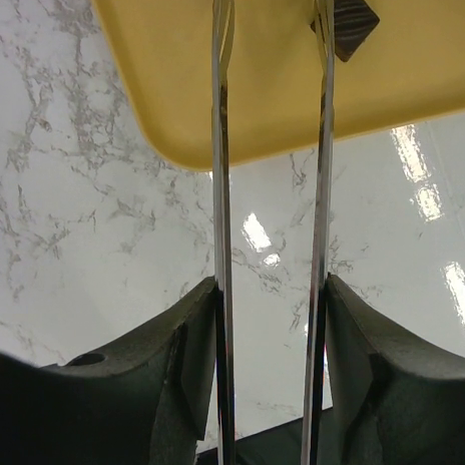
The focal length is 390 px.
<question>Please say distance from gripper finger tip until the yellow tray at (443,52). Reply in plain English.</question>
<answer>The yellow tray at (443,52) sits 6 in from the gripper's fingertips.</answer>
